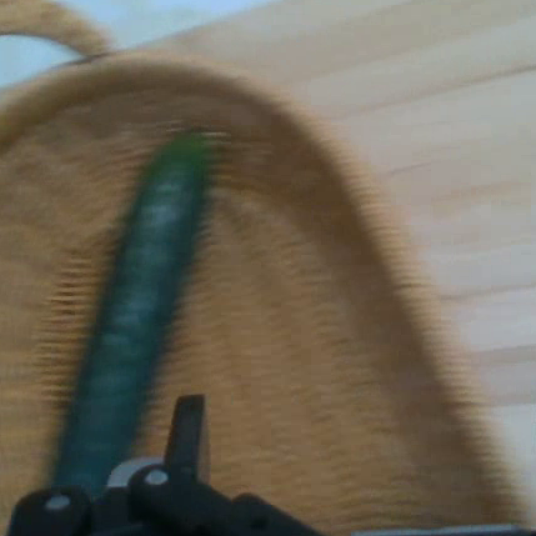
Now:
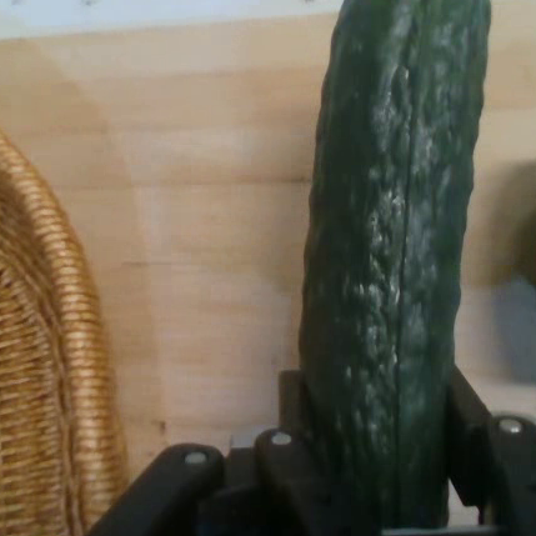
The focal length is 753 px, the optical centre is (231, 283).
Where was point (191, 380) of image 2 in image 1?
[485, 250]
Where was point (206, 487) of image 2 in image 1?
on the gripper
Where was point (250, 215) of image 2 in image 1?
[510, 100]
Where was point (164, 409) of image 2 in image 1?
[464, 278]
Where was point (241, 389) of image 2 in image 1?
[534, 248]
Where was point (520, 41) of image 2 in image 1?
out of view
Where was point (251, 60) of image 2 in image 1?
out of view
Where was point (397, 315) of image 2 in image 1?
out of view
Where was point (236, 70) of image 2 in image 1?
out of view
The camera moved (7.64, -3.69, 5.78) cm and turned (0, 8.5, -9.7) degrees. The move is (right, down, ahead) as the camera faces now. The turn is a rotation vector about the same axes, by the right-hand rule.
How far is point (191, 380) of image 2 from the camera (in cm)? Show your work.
Match in image 1: (485, 250)
Lens distortion: small
Without the rotation = (485, 250) rotated by (0, -8.5, 9.7) degrees = (368, 284)
Shift in x = 368 - 191 = 177 px
Pixels from centre = 368 - 231 = 137 px
Depth = (focal length * move right - pixels from centre * move ahead) / shift = (753 * 7.64 - 137 * 5.78) / 177 = (5752.92 - 791.86) / 177 = 4961.06 / 177 = 28.0 cm
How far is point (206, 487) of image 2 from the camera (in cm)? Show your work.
Match in image 1: it moves with the camera, so can't triangulate
Depth by eye ≈ 13.0 cm
